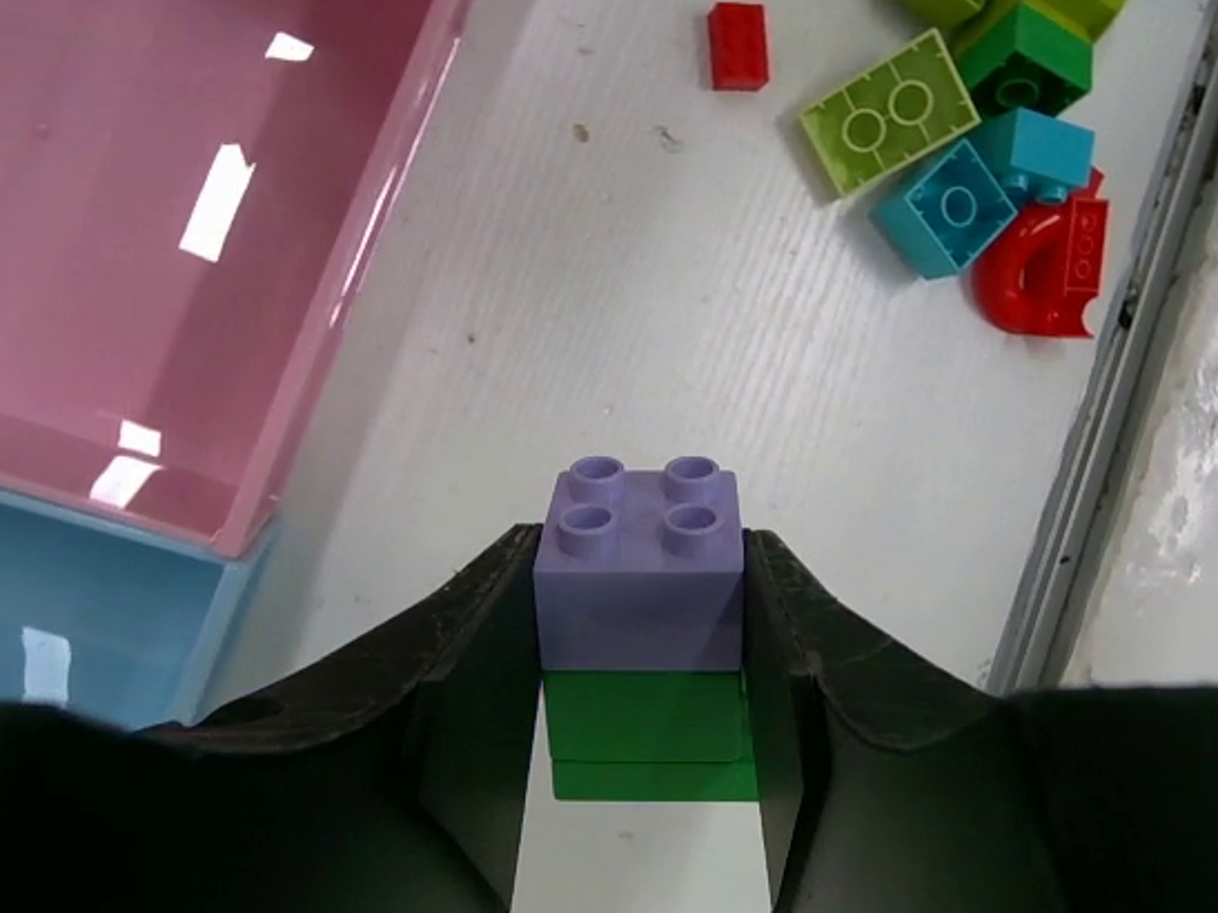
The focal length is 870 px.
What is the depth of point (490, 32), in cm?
25.2
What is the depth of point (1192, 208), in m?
0.346
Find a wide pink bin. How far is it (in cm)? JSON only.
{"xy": [194, 83], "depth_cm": 22.6}
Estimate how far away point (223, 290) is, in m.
0.231
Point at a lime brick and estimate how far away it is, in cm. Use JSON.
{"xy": [907, 105], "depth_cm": 27.4}
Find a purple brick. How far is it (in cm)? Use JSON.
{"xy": [640, 548], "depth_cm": 13.2}
